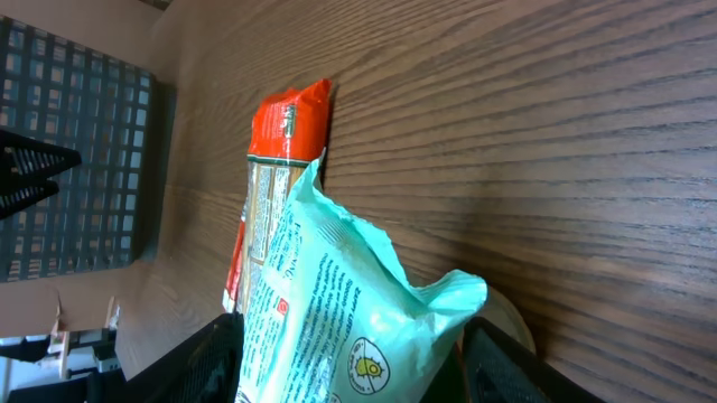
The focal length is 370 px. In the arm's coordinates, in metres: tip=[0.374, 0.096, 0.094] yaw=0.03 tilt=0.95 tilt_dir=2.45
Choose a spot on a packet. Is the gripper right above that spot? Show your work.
Packet: at (389, 326)
Spot straight below the gripper: (509, 301)
Gap right in the image: about 0.016 m (measured parallel to the ground, though from here the point appears left of the landing spot)
Gap up in the image: about 0.006 m (measured parallel to the ground, though from here the point appears below the landing spot)
Image right, in the arm's axes = (cos(yaw), sin(yaw)) = (cos(0.03), sin(0.03)) = (1.000, 0.030)
Image up, in the arm's axes = (-sin(yaw), cos(yaw)) = (-0.030, 1.000)
Move = gap right * image right + gap up * image up = 0.016 * (1.000, 0.030) + 0.006 * (-0.030, 1.000) = (0.016, 0.006) m
Target = tip + move = (0.374, 0.096) + (0.016, 0.006) = (0.390, 0.102) m
Length of the move = sqrt(0.016^2 + 0.006^2) = 0.017 m
Lined up (within 0.02 m)? 0.017 < 0.02, so yes
